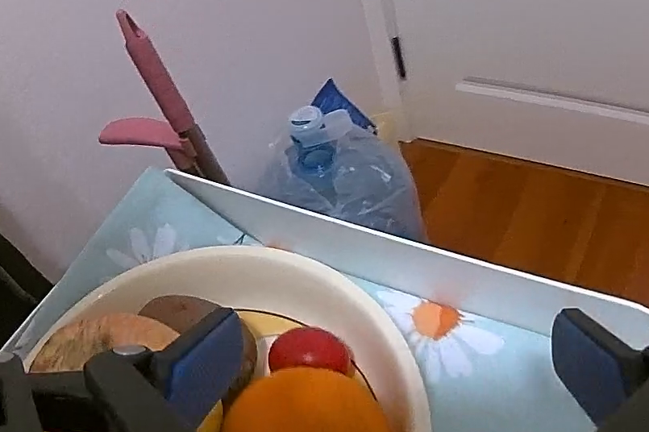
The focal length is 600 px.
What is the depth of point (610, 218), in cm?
126.1
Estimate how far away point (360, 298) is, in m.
0.245
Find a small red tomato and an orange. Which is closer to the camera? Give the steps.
Small red tomato: pixel (305, 347), depth ≈ 22.8 cm
Orange: pixel (301, 424), depth ≈ 18.7 cm
Comparison: 18.7 < 22.8
Answer: orange
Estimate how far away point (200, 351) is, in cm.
10.8
